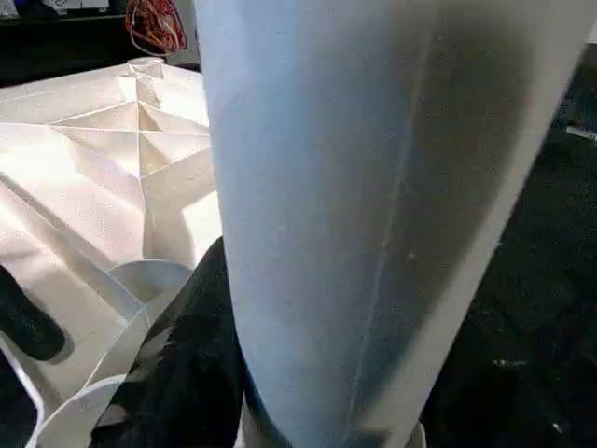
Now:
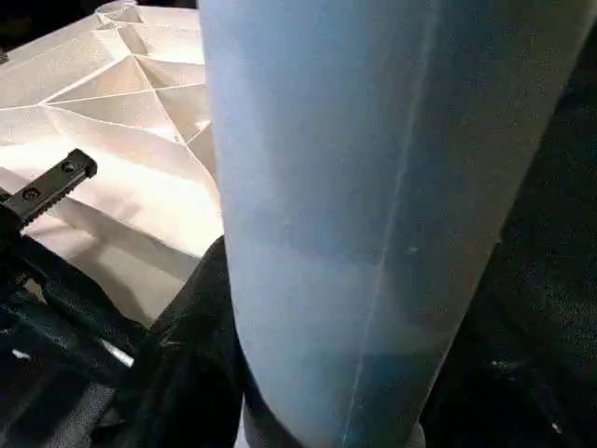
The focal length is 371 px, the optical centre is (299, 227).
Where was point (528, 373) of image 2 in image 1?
on the gripper
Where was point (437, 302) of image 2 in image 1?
on the gripper
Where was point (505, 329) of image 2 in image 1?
on the gripper
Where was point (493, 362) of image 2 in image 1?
on the gripper
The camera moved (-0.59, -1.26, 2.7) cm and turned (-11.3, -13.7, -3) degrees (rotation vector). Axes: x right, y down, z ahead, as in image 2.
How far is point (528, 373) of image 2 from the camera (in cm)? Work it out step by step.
Same point in image 1: it moves with the camera, so can't triangulate
Estimated depth ≈ 6.0 cm
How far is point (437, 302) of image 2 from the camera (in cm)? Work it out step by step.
Same point in image 1: it moves with the camera, so can't triangulate
Estimated depth ≈ 5.5 cm
